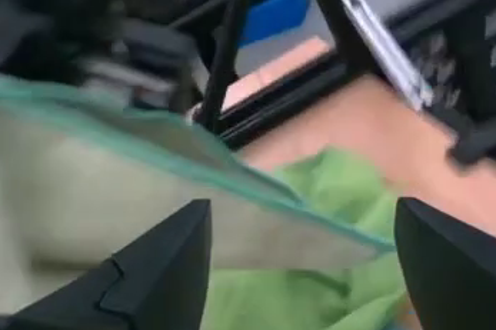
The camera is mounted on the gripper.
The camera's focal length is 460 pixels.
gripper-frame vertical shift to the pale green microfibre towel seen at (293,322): down by 16.0 centimetres
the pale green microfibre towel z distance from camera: 30.4 centimetres
